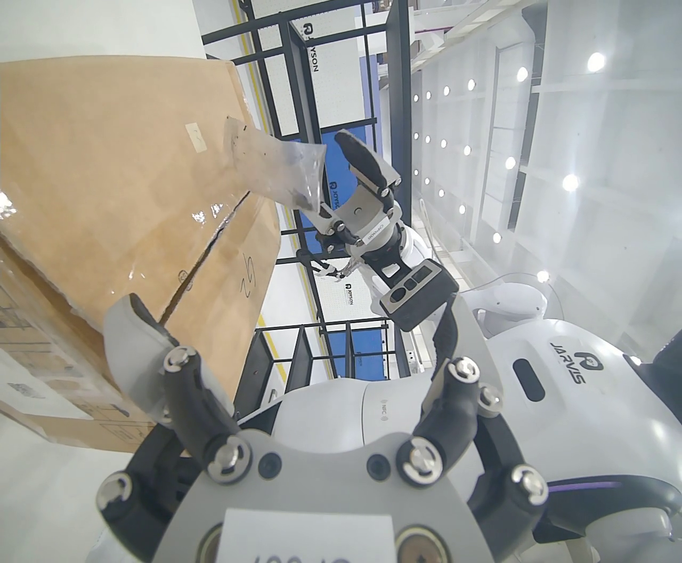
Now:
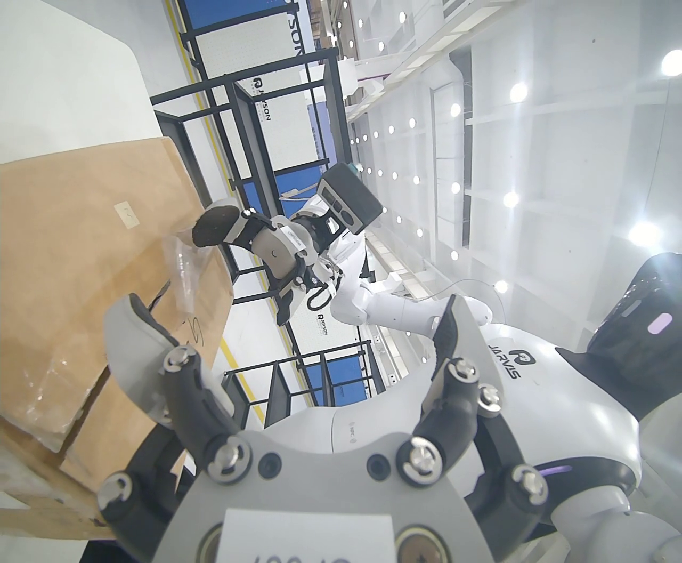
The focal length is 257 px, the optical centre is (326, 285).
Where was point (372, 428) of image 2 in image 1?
[406, 410]
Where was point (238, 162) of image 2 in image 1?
[280, 117]
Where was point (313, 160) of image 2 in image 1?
[359, 118]
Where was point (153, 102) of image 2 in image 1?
[201, 43]
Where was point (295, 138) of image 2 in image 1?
[342, 93]
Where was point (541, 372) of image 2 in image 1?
[607, 380]
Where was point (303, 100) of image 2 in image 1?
[355, 50]
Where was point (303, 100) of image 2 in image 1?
[356, 50]
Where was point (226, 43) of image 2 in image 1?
out of view
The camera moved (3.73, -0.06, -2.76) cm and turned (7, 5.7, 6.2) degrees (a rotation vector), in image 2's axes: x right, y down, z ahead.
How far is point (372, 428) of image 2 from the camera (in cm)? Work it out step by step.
Match in image 1: (406, 410)
Lens distortion: small
With the camera's turn undone = (406, 410) rotated by (-7, -5.7, -6.2) degrees = (398, 438)
Parallax in x = 398 - 372 = 26 px
Pixels from centre = 398 - 326 = 72 px
Depth = (focal length * move right - pixels from centre * move ahead) / parallax = (257 * 3.73 - 72 * (-2.76)) / 26 = (958.61 - (-198.72)) / 26 = 1157.33 / 26 = 44.5 cm
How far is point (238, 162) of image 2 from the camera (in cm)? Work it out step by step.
Match in image 1: (280, 117)
Lens distortion: small
With the camera's turn undone = (280, 117) rotated by (-7, -5.7, -6.2) degrees = (241, 162)
Parallax in x = 241 - 238 = 3 px, too small to triangulate
Depth by eye ≈ 273.7 cm
